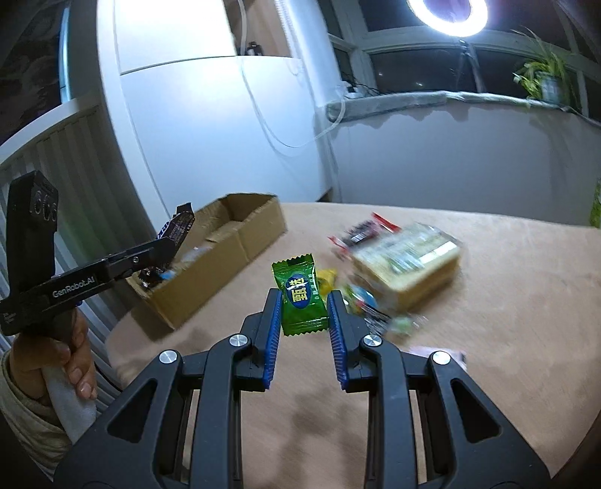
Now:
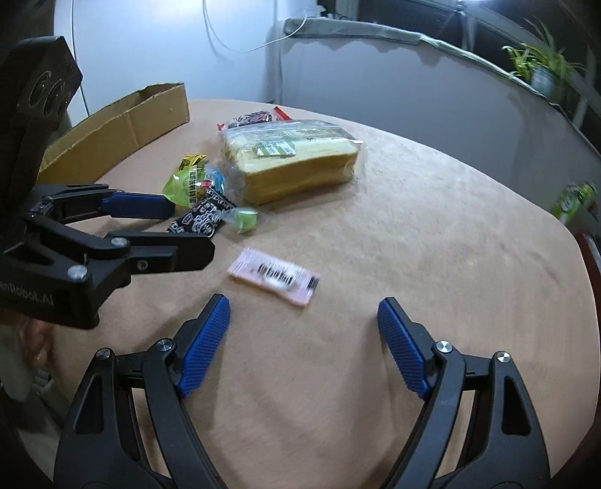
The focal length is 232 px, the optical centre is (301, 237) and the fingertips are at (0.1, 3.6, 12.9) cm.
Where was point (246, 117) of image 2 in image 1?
[357, 230]
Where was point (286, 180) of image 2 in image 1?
[422, 288]
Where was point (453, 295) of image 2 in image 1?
[539, 333]
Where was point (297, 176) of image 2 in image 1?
[428, 283]
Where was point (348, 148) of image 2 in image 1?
[456, 251]
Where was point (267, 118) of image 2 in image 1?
[376, 229]
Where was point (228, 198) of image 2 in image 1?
[382, 311]
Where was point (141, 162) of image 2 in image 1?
[258, 279]
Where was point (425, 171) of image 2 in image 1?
[500, 242]
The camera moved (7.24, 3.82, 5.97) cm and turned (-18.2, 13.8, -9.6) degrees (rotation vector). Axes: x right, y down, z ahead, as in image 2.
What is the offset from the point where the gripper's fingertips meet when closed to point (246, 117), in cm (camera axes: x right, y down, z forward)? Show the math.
Same point in image 1: (357, 230)
Lens distortion: too large to triangulate
Estimated depth: about 23.2 cm
Right of the camera: about -6.2 cm
Down from the camera: about -13.5 cm
From the fingertips = (right, down, depth) - fingertips = (-6.2, -13.5, 23.2) - (0.1, 3.6, 12.9) = (-6.3, -17.1, 10.3) cm
Between the fingers? no
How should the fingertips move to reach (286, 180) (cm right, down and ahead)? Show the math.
Same point in image 1: (422, 288)
Lens distortion: too large to triangulate
Estimated depth: about 17.1 cm
Right of the camera = (x - centre x) * depth / focal length = (286 - 301) * 17.1 / 232 = -1.1 cm
Down from the camera = (y - centre y) * depth / focal length = (180 - 237) * 17.1 / 232 = -4.2 cm
From the fingertips = (right, down, depth) - fingertips = (-1.1, -4.2, 17.1) - (0.1, 3.6, 12.9) = (-1.2, -7.8, 4.2) cm
Between the fingers? no
